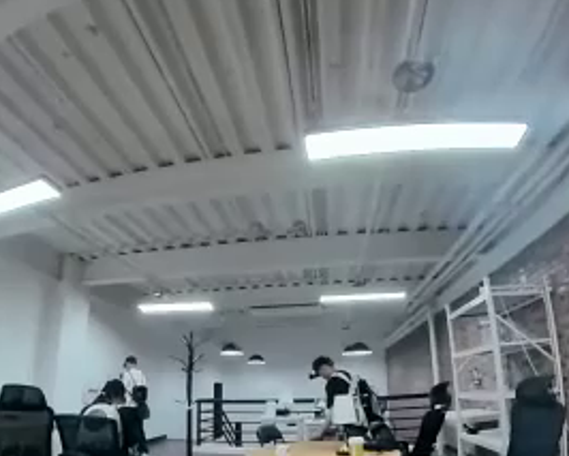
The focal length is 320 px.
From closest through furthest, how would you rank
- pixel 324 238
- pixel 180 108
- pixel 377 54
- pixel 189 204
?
pixel 377 54 → pixel 180 108 → pixel 189 204 → pixel 324 238

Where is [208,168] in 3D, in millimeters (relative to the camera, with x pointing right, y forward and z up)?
(-589, 2541, 480)

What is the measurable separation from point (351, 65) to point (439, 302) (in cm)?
420.4

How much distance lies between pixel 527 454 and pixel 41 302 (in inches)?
199.02

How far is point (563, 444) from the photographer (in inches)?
63.48

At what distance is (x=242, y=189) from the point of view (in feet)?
8.087

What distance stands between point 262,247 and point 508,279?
2752 mm

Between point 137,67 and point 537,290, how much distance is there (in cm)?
325.7

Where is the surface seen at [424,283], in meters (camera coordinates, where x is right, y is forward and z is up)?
(1.924, 4.156, -0.703)

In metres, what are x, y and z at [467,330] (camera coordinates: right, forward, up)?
(2.477, 3.811, -1.280)

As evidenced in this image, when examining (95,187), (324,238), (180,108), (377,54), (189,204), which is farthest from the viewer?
(324,238)

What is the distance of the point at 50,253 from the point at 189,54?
355.5cm

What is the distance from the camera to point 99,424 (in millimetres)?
1661

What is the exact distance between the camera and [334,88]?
1.999 m

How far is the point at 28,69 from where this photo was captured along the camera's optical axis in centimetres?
162.4

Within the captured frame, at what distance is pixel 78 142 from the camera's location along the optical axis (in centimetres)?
224.7

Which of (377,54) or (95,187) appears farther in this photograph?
(95,187)

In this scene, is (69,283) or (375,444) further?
(69,283)

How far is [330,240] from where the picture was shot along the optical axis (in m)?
3.737

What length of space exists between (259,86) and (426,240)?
2.586 meters

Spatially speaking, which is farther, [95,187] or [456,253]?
[456,253]

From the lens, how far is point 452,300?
4370 millimetres

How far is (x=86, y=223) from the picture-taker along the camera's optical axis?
3.347 metres
